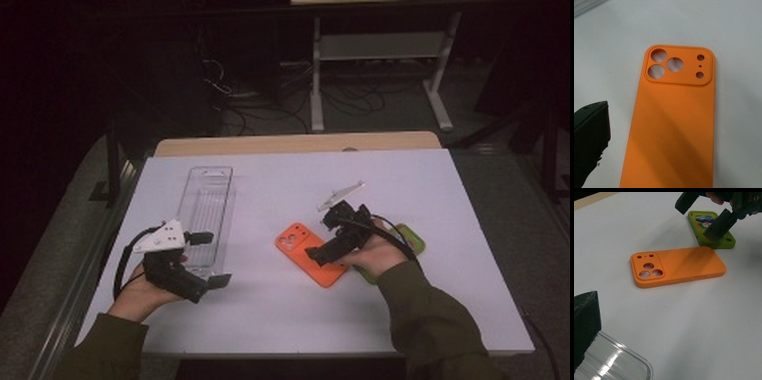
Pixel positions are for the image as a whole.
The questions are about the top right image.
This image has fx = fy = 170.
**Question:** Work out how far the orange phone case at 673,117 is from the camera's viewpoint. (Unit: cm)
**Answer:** Around 15.4 cm.

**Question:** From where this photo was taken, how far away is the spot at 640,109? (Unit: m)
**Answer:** Depth: 0.160 m.

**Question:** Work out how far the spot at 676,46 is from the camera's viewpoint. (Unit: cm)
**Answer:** Maybe 18.0 cm.

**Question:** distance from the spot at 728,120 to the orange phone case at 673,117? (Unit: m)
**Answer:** Just about 0.053 m.

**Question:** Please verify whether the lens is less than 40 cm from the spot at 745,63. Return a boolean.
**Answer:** true

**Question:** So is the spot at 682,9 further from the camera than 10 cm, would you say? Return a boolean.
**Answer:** true

